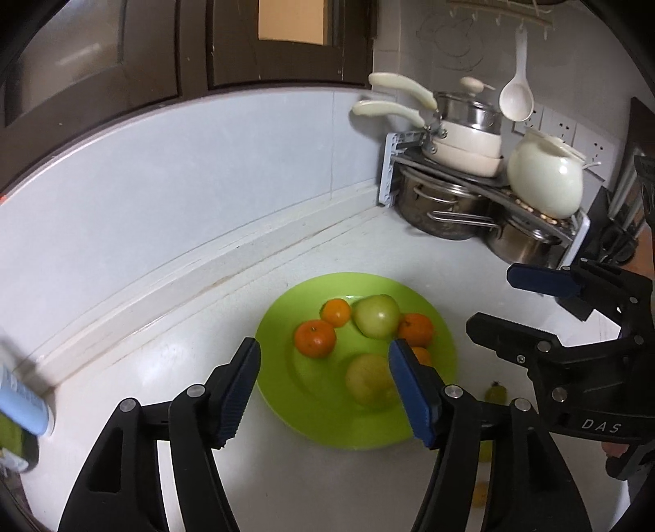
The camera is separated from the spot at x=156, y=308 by 28 centimeters.
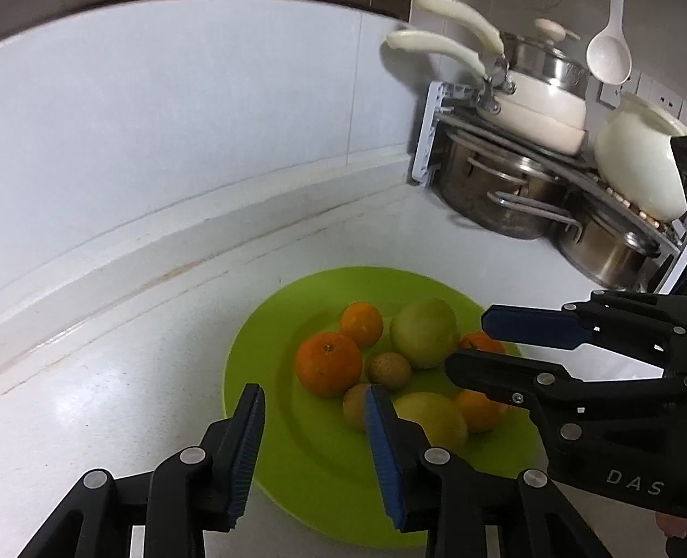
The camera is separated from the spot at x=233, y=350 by 21 centimeters.
